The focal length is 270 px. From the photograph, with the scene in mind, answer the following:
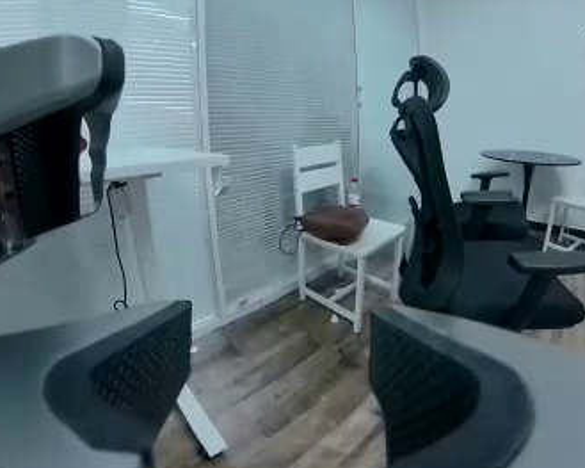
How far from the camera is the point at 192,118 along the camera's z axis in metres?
0.956

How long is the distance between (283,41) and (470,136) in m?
1.953

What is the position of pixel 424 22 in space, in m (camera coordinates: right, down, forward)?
(1.350, -1.998, 1.942)

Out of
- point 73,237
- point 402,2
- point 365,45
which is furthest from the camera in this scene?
point 402,2

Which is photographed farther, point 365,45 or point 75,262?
point 365,45

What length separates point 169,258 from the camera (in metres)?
1.071

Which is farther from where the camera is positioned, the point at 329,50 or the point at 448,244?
the point at 329,50

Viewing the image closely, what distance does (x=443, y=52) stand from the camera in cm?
194.5

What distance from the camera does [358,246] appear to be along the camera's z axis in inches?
45.17

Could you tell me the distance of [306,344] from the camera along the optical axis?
1.209 metres

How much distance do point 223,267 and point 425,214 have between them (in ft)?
2.955

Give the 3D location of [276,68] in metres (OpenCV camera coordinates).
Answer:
(-0.073, -0.790, 1.114)

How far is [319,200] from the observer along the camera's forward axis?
153.0 cm

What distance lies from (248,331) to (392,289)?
0.785 m

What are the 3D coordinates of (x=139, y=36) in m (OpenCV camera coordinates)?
(-0.566, -0.694, 0.707)

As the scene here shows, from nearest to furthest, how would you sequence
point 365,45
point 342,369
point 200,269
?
point 342,369 < point 200,269 < point 365,45

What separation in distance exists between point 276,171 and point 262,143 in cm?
16.8

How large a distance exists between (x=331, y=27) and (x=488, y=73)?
1609 mm

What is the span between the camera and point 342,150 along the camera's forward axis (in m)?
1.592

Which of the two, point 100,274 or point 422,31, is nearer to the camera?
point 100,274

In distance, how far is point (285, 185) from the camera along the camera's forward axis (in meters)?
1.365

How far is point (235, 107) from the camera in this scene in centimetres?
105.1

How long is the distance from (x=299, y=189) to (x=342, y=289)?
0.688m
